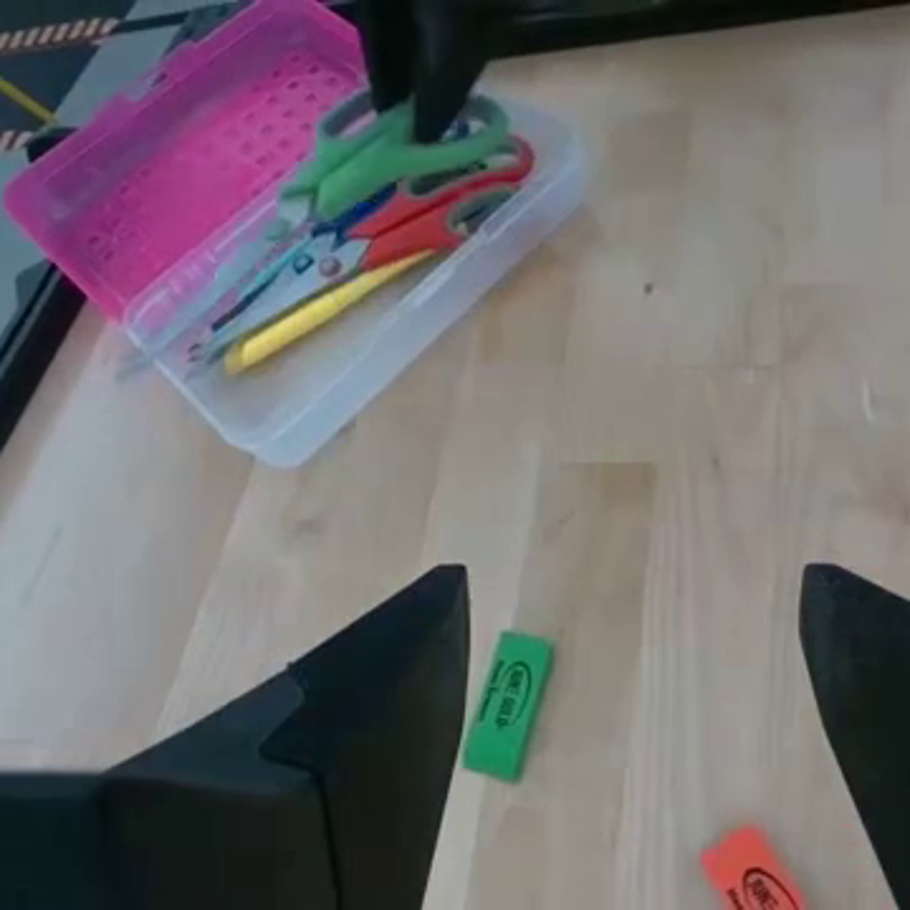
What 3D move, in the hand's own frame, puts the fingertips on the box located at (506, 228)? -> left by 1.5 in; up by 1.1 in; forward by 11.5 in
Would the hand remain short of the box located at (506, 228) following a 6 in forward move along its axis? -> yes
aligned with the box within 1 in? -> no
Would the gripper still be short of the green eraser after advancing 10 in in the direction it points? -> no
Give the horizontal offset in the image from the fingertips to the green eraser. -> left by 1.2 in
